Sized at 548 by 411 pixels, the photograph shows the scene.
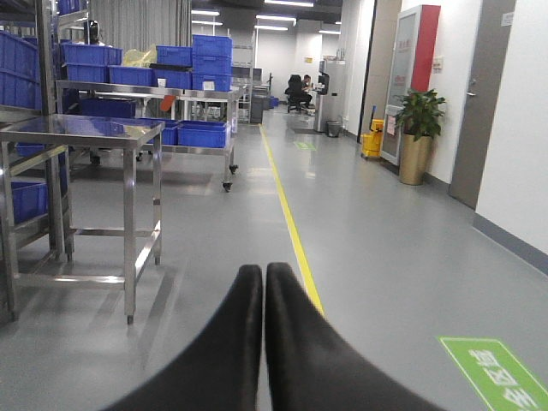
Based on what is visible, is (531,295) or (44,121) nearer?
(44,121)

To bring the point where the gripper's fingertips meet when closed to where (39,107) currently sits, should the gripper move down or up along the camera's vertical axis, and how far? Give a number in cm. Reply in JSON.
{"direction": "up", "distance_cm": 41.9}

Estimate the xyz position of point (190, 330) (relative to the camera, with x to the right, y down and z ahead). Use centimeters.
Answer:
(-31.3, 58.7, 174.4)

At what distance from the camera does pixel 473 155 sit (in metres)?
3.828

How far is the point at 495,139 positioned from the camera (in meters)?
3.148

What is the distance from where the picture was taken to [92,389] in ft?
4.564

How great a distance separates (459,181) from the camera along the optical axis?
13.161 feet

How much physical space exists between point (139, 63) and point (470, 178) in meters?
3.097

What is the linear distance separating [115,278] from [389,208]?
253.5 centimetres

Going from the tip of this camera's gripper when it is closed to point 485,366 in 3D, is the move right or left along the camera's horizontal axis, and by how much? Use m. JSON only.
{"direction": "right", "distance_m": 0.845}

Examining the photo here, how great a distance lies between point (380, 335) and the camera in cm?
180.8

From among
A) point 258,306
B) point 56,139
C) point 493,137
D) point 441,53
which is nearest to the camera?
point 258,306

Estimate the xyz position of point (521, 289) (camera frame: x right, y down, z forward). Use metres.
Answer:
(1.394, 0.563, 2.344)

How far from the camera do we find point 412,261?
2596 millimetres

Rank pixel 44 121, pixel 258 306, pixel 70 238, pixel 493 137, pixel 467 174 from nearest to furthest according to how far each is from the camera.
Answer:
pixel 258 306
pixel 44 121
pixel 70 238
pixel 493 137
pixel 467 174

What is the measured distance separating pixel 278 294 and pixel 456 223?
3.636 metres

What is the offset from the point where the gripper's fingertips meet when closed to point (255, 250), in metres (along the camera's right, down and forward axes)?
(-0.068, 0.355, 2.445)

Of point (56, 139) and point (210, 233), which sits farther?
point (210, 233)

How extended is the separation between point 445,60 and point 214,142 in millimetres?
2630

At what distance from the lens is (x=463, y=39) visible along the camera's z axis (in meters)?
4.152

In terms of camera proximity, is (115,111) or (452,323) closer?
(452,323)

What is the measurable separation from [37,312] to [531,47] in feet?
10.658

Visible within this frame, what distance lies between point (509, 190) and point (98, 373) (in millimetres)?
2762

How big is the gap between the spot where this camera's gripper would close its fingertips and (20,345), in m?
1.809

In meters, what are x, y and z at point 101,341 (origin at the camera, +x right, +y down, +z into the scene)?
(-0.634, 0.591, 1.634)

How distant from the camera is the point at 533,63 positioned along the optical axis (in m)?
2.802

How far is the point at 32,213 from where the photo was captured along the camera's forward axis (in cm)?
211.1
